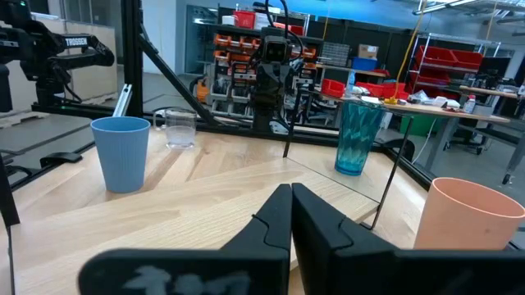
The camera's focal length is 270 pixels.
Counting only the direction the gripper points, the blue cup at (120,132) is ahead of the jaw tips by 10.2 inches.
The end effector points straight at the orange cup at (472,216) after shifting 6.9 inches right and 3.3 inches down.
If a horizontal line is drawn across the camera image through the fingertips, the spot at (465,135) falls above it.
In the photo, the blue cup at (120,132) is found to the left of the gripper.
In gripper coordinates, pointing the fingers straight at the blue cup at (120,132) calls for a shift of 8.3 inches left and 2.1 inches down.
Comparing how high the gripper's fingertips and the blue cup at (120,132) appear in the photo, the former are lower.
